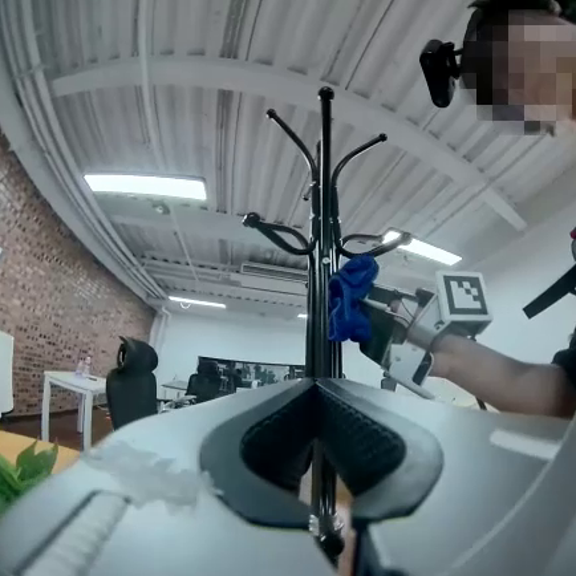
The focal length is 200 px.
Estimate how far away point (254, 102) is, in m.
1.244
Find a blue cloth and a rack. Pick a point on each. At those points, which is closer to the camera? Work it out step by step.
Blue cloth: pixel (351, 283), depth ~ 24.9 cm
Rack: pixel (324, 247), depth ~ 30.2 cm
Comparison: 24.9 < 30.2
Closer: blue cloth
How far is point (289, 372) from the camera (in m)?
4.689
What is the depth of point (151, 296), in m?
4.008
